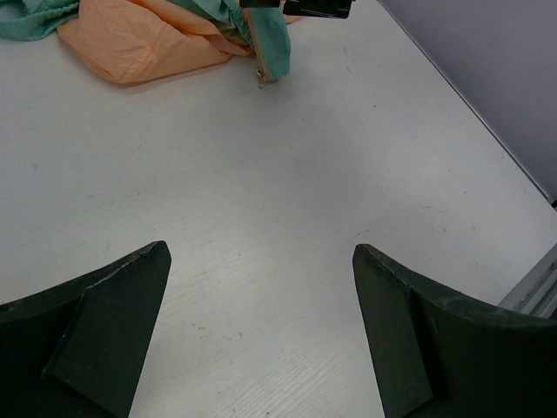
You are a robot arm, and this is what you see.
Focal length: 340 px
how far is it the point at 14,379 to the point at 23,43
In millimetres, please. ~405 mm.
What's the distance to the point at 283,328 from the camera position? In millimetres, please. ~310 mm.
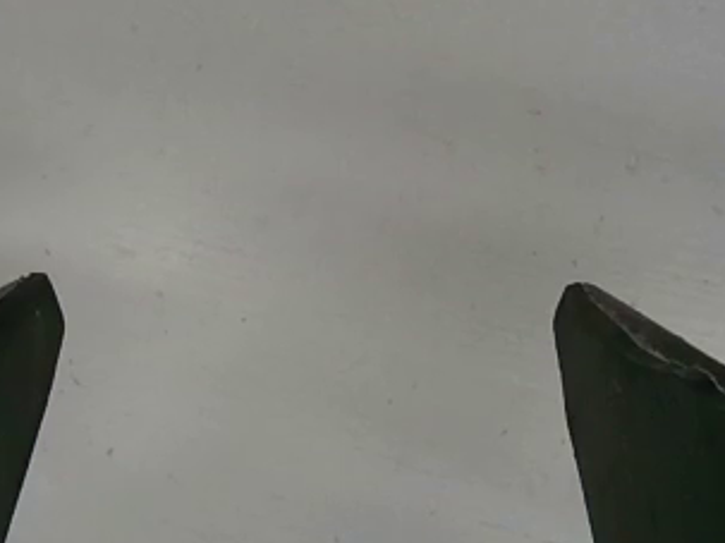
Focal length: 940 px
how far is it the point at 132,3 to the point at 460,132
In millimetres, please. ~166 mm.
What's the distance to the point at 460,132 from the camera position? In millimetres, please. ~346 mm.
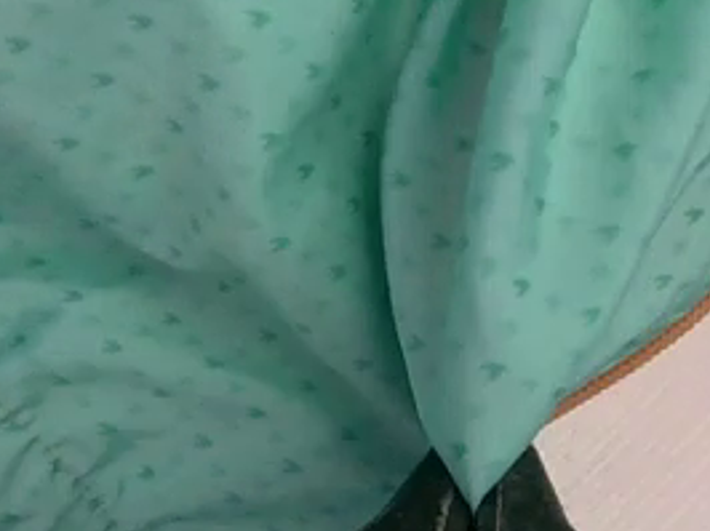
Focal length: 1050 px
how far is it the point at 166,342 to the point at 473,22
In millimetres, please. ~65 mm.
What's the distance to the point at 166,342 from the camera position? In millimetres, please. ~162 mm.
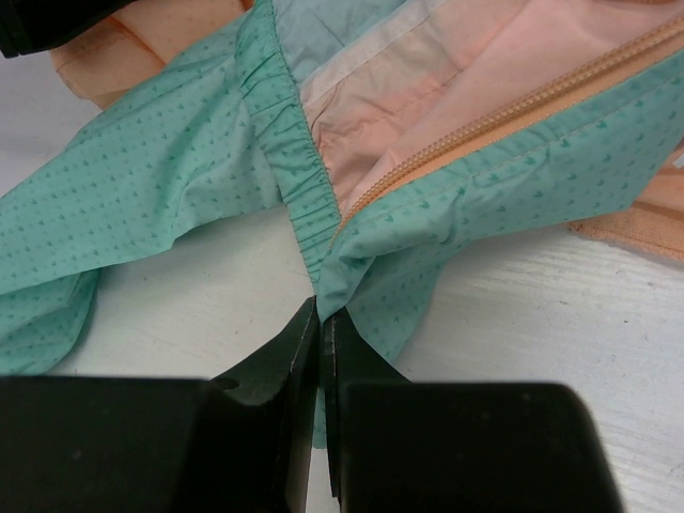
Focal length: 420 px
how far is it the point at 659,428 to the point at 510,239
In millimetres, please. ~82 mm.
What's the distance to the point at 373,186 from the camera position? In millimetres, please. ~124 mm.
